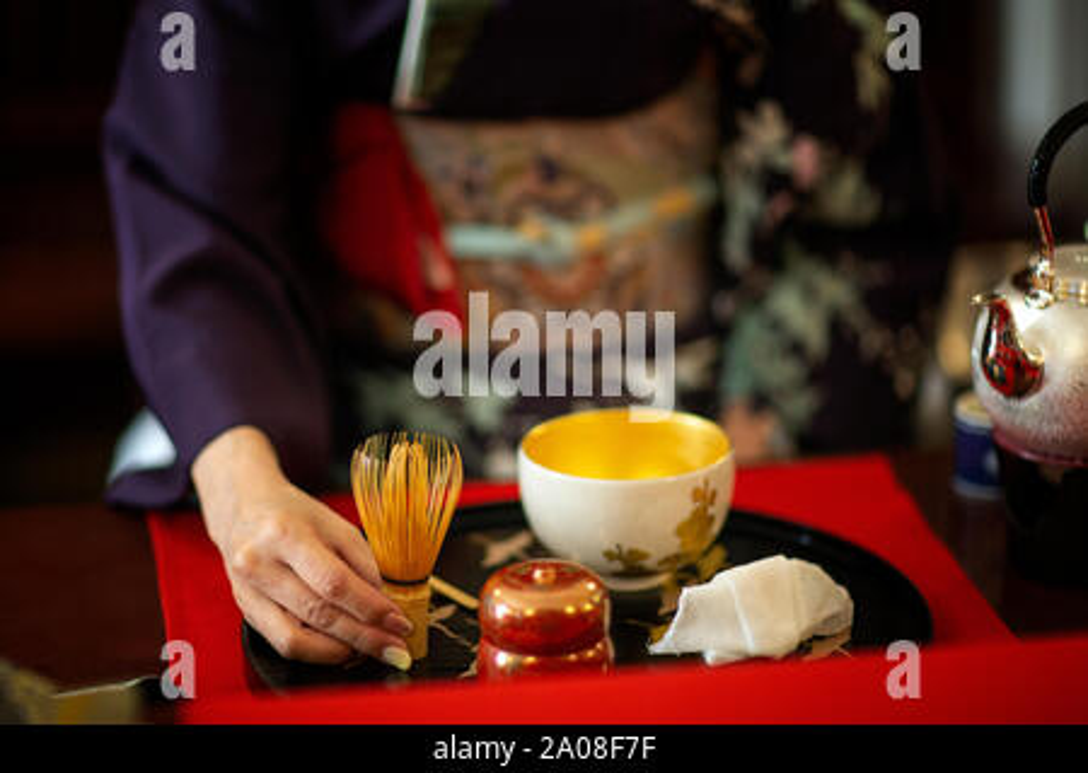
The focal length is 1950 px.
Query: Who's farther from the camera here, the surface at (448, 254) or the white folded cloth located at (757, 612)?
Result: The surface at (448, 254).
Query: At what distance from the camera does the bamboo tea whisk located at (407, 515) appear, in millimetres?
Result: 976mm.
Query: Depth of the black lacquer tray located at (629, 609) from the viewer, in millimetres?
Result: 1035mm.
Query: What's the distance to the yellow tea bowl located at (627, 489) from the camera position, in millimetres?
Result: 1006mm.
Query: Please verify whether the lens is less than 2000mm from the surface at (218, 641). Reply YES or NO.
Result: YES.
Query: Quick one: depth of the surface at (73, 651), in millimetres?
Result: 1028mm.
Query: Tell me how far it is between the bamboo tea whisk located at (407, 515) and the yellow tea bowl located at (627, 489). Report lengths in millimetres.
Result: 116mm.
